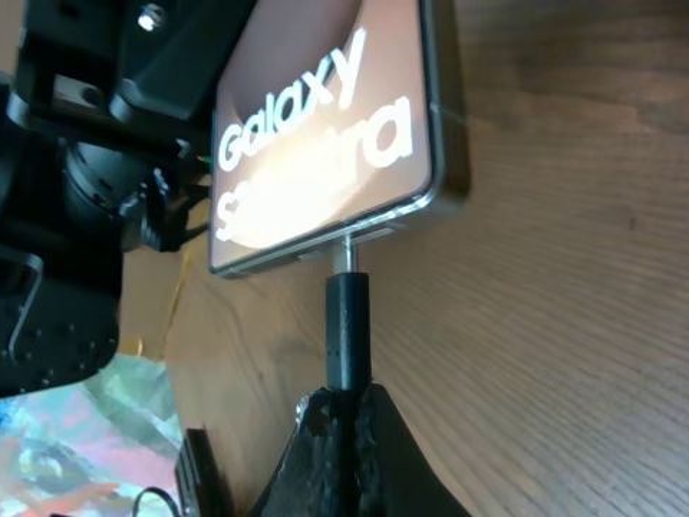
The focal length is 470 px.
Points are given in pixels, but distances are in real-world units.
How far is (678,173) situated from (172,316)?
85.9 cm

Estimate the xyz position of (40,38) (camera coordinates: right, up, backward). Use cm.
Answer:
(-9.0, 6.5, -13.5)

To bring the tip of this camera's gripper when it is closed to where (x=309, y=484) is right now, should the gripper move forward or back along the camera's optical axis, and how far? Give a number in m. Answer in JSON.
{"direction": "back", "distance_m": 0.034}

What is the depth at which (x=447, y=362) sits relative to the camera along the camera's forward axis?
24.8cm

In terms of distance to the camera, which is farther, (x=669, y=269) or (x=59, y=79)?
(x=669, y=269)

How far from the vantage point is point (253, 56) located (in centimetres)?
11.8

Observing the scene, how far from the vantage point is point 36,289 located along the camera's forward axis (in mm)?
204

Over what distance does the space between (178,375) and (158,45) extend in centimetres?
71.0

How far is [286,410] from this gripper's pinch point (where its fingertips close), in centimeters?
31.8

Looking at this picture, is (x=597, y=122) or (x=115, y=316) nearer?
(x=597, y=122)

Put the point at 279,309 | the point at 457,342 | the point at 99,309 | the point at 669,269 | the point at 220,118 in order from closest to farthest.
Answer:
the point at 220,118
the point at 669,269
the point at 99,309
the point at 457,342
the point at 279,309

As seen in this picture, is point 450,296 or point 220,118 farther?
point 450,296

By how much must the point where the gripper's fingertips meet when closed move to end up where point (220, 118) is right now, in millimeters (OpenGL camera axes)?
(-33, 73, -34)

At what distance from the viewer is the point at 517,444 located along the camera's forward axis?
201 millimetres

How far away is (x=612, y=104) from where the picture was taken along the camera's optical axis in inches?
7.83

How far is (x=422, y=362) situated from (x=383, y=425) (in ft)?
0.642

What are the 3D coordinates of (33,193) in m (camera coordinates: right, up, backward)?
(-0.137, 0.029, -0.201)

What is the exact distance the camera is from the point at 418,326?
274mm

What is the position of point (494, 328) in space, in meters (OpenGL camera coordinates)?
(0.072, -0.034, -0.226)

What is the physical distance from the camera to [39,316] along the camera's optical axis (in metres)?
0.206

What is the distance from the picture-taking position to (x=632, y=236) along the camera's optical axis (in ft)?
0.588

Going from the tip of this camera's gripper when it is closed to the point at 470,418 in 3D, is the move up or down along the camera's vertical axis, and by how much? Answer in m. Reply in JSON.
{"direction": "down", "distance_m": 0.043}

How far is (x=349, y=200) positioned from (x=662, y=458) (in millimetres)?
148

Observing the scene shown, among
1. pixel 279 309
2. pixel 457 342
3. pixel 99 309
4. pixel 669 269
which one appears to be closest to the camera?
pixel 669 269

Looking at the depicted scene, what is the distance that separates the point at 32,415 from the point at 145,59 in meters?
0.944

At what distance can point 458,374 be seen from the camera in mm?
240

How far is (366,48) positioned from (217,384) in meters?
0.550
